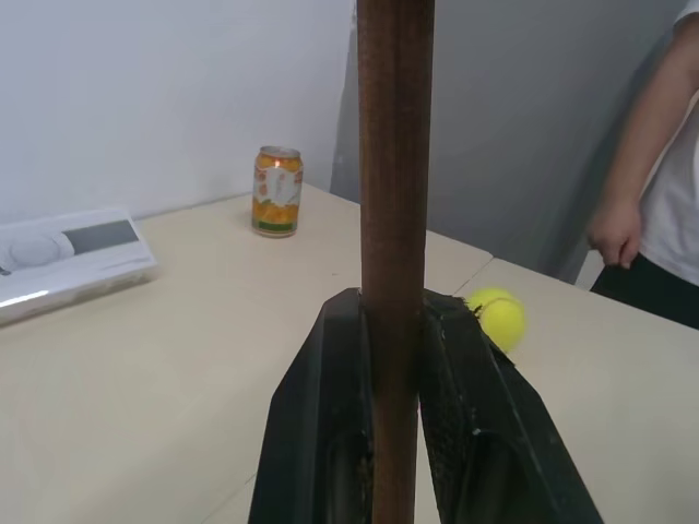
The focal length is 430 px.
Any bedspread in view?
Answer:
No.
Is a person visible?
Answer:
Yes.
